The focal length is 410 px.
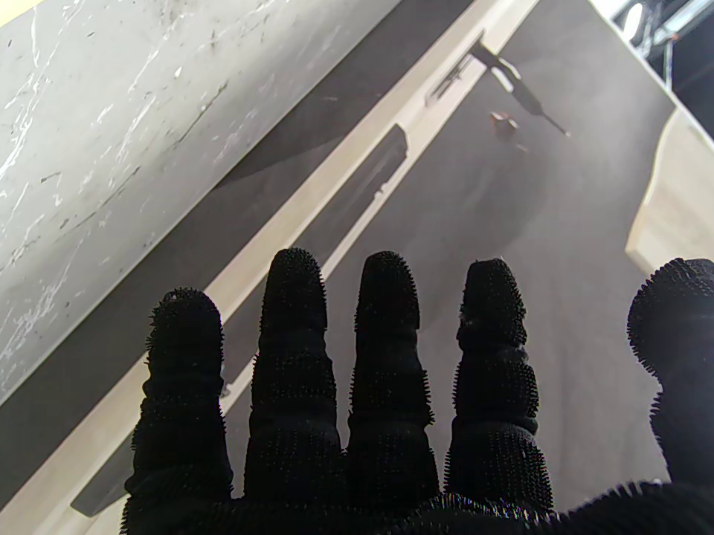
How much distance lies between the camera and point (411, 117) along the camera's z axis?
0.659m

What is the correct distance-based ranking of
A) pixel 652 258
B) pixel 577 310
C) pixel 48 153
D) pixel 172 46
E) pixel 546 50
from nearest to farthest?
pixel 48 153, pixel 172 46, pixel 577 310, pixel 652 258, pixel 546 50

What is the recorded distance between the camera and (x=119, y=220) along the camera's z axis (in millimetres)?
349

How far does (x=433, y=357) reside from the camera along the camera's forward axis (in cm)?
53.3

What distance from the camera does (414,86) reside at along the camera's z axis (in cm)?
68.3

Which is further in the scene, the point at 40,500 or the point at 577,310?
the point at 577,310

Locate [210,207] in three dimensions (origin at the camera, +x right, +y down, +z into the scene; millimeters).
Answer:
(-170, -70, 489)

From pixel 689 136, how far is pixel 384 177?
0.935 meters

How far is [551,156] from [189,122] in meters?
0.661

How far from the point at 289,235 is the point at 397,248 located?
0.496 ft

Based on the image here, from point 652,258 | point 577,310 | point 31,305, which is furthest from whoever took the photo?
point 652,258

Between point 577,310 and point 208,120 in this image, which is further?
point 577,310

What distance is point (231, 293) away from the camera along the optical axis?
1.534 ft

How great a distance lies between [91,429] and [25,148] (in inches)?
10.91

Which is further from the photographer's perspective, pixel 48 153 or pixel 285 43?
pixel 285 43

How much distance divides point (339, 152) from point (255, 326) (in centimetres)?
27.4

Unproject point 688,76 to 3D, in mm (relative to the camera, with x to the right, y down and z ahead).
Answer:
(2950, -1701, 3397)

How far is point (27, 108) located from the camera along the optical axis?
0.652ft

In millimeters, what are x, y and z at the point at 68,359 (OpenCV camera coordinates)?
(-266, 85, 393)

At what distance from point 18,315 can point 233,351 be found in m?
0.191

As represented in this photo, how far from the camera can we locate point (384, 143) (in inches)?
24.44

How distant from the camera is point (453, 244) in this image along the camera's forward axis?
0.606 meters

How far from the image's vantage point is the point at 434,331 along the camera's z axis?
1.792 feet
